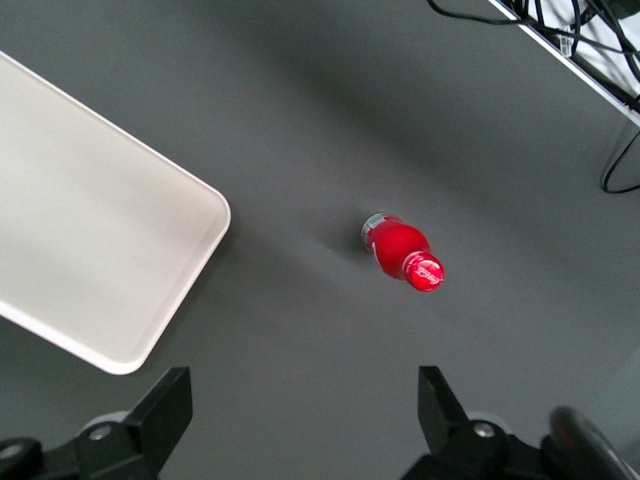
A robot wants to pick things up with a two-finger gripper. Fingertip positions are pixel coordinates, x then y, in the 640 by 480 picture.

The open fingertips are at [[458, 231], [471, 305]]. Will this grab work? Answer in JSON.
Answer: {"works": false, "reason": "misses"}

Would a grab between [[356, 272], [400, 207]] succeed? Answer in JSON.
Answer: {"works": false, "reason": "misses"}

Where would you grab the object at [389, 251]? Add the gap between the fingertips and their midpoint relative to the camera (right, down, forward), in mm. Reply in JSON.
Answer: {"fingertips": [[393, 285], [430, 238]], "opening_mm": 51, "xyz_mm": [74, 18, 326]}

